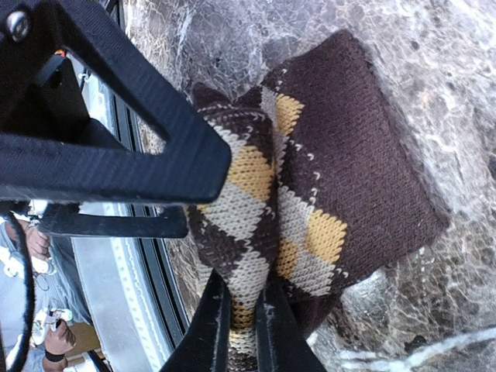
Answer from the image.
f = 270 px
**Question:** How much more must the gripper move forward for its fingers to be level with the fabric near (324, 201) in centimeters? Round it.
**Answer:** The fabric near (324, 201) is 1 cm ahead.

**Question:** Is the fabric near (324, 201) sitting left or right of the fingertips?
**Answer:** Going by the photo, right.

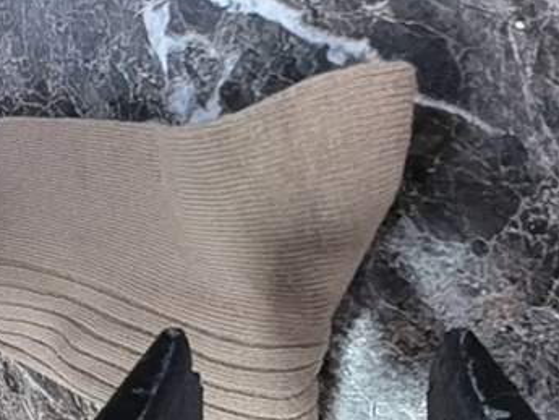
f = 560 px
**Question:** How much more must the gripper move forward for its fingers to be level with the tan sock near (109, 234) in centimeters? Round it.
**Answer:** The tan sock is 5 cm ahead.

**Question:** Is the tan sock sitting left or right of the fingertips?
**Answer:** Going by the photo, left.

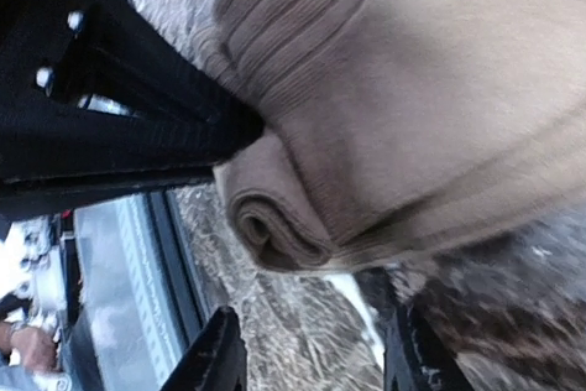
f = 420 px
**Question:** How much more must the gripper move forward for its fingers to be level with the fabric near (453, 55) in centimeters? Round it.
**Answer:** The fabric near (453, 55) is 2 cm ahead.

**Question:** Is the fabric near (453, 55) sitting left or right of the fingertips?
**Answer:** Going by the photo, right.

